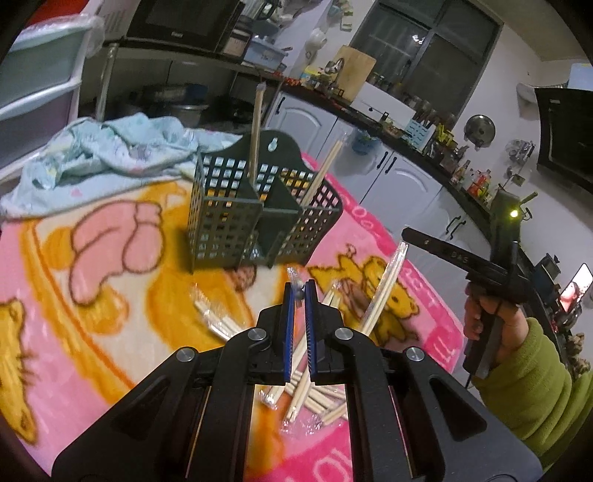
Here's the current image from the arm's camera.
### What depth would a depth sensor at the camera report for pixel <196, 121>? [mm] Roughly is fine. Answer in JSON.
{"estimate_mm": 831}

### Quick one: depth of pixel <298, 251>? [mm] Roughly is fine. Answer in JSON.
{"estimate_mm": 326}

### Give me the range from the camera to pixel <474, 311>. [mm] Roughly is fine. Answer in JSON.
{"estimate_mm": 196}

